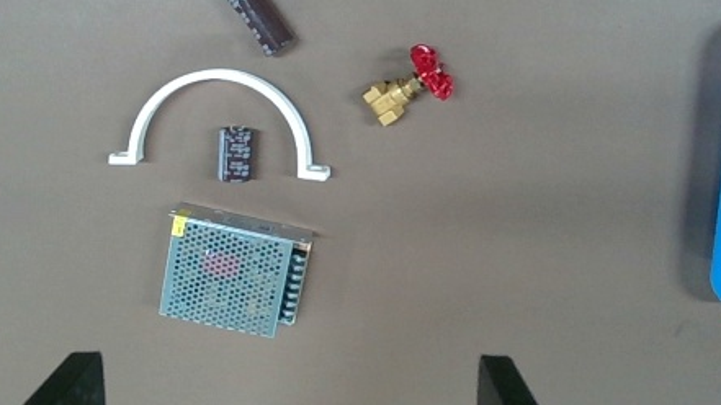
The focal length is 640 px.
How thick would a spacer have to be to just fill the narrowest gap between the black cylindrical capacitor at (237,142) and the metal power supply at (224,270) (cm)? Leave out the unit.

3.0

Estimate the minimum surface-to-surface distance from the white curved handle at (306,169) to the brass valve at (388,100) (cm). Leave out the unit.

5.7

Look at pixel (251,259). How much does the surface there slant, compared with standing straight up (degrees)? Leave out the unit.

87

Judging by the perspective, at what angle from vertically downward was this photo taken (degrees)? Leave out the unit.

16

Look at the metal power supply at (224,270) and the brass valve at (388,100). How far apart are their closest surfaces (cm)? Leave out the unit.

12.0

